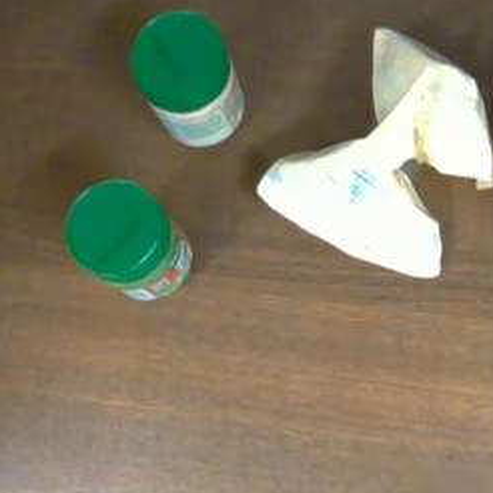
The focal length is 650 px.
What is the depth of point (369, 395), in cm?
46.7
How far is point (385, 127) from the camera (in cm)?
42.9
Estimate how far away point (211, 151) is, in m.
0.52
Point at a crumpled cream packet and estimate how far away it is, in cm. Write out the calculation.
Pixel: (375, 169)
Edges: (336, 248), (451, 65)
Apparent size = √((451 − 336)² + (248 − 65)²) = 216 px
True size ≈ 14.3 cm
Depth = focal length × true size / apparent size = 650 × 14.3 / 216 = 43.0 cm
